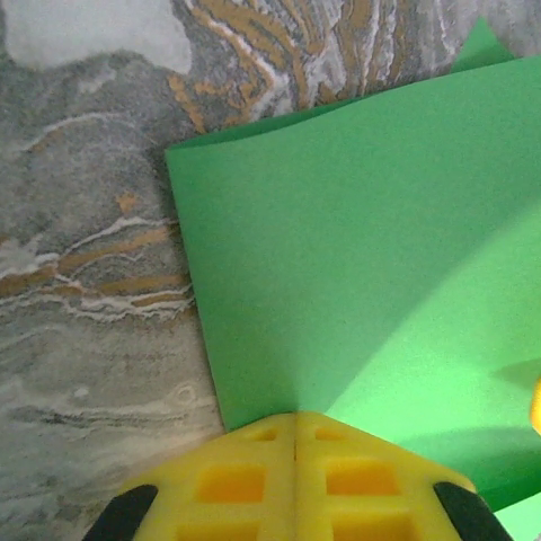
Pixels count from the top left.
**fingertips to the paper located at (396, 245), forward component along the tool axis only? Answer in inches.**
0.6 in more.

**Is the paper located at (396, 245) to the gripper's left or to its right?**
Hmm, right.

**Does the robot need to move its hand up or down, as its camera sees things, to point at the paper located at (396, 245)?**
Up, toward the paper located at (396, 245).

